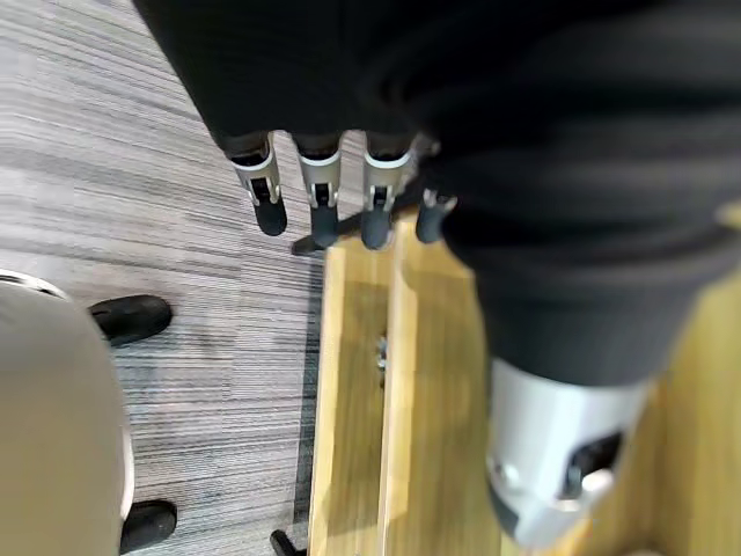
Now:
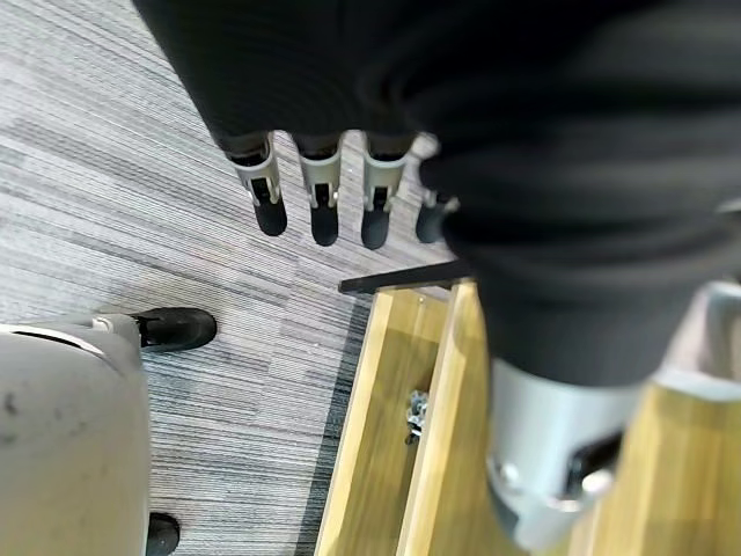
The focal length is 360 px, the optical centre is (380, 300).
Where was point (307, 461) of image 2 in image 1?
[291, 423]
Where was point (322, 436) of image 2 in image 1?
[301, 397]
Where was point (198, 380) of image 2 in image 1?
[164, 366]
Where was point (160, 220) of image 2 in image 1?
[83, 209]
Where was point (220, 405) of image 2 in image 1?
[193, 387]
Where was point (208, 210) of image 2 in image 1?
[134, 189]
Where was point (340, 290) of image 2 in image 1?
[293, 252]
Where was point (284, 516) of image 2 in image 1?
[278, 478]
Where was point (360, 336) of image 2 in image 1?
[320, 294]
